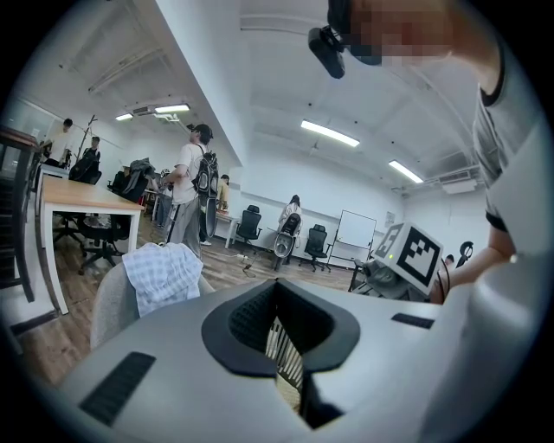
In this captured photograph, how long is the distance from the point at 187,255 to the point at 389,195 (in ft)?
16.828

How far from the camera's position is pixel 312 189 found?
3.307m

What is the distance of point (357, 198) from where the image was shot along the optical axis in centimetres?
336.2

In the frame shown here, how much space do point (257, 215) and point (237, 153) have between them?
1.497 meters

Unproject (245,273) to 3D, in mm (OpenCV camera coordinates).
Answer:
(-427, 798, 1764)

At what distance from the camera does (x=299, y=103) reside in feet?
6.643

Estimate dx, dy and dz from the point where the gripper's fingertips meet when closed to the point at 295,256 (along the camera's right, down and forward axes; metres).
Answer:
(0.519, 0.931, 3.149)

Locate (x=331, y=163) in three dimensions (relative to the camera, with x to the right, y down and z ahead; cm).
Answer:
(156.0, -154.9, 331.2)

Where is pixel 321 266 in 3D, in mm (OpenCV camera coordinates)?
(1146, 1179, 3010)

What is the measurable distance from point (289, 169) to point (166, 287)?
3.450m

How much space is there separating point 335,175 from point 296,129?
1.602 meters

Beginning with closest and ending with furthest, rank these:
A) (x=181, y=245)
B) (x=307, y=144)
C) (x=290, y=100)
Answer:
(x=181, y=245), (x=290, y=100), (x=307, y=144)

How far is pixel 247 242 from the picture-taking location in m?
3.304

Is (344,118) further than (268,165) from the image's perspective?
No

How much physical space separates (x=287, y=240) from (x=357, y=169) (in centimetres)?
291.0

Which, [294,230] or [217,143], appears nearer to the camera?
[294,230]

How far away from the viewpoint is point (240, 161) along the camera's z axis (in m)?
2.785

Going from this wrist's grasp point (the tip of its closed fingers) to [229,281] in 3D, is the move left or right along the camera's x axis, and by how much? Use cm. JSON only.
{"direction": "left", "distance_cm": 55.6}

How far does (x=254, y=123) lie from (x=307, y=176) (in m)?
1.909

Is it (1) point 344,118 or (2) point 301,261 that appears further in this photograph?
(2) point 301,261

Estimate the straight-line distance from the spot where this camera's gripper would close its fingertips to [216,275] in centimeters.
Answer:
168.8

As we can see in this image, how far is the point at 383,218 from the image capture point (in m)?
3.414

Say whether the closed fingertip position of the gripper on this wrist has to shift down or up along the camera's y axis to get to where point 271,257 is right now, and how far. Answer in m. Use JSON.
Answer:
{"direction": "down", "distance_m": 0.823}

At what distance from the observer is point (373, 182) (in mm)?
3379

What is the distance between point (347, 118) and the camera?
2.036 meters

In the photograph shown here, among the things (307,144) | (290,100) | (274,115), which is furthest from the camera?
(307,144)

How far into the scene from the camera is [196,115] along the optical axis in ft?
8.095
